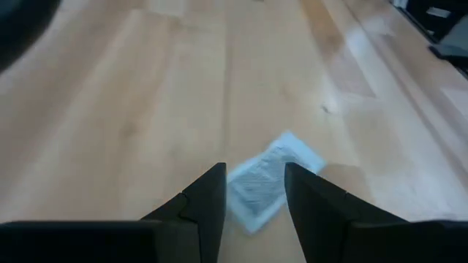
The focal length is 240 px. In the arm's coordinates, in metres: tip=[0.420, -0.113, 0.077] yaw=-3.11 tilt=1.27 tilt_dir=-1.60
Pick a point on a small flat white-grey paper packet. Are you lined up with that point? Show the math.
Small flat white-grey paper packet: at (270, 179)
Spot straight below the gripper: (247, 199)
Offset right in the image ≈ 0.012 m
Offset up in the image ≈ 0.014 m
Image right, in the arm's axes = (cos(yaw), sin(yaw)) = (cos(-3.11), sin(-3.11)) = (-1.000, -0.032)
Image up, in the arm's axes = (-sin(yaw), cos(yaw)) = (0.032, -1.000)
Move = offset right * image right + offset up * image up = 0.012 * (-1.000, -0.032) + 0.014 * (0.032, -1.000) = (-0.012, -0.014) m
Target = tip + move = (0.420, -0.113) + (-0.012, -0.014) = (0.408, -0.127) m
Distance to move = sqrt((-0.012)^2 + (-0.014)^2) = 0.018 m
Lined up (within 0.02 m)? 0.018 < 0.02, so yes
